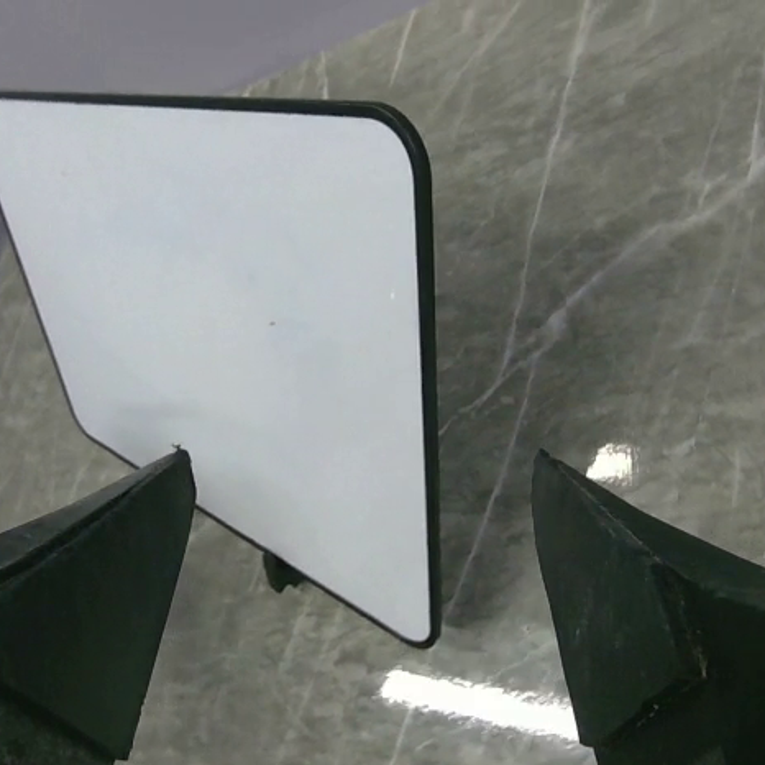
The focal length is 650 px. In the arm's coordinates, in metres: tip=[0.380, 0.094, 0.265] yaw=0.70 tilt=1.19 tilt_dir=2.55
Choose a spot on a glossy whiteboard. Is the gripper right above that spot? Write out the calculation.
Glossy whiteboard: at (225, 253)
Going straight down, the gripper lands at: (642, 510)
Gap right in the picture ~ -0.155 m
Gap up in the picture ~ 0.128 m
Picture right, in the arm's axes = (cos(yaw), sin(yaw)) = (cos(0.70), sin(0.70)) = (0.765, 0.644)
Picture up, in the arm's axes = (-sin(yaw), cos(yaw)) = (-0.644, 0.765)
Move = gap right * picture right + gap up * picture up = -0.155 * (0.765, 0.644) + 0.128 * (-0.644, 0.765) = (-0.201, -0.002) m
New position = tip + move = (0.380, 0.094) + (-0.201, -0.002) = (0.179, 0.092) m
Distance to move = sqrt((-0.201)**2 + (-0.002)**2) = 0.201 m
Lined up (within 0.02 m)? 0.201 >= 0.02, so no
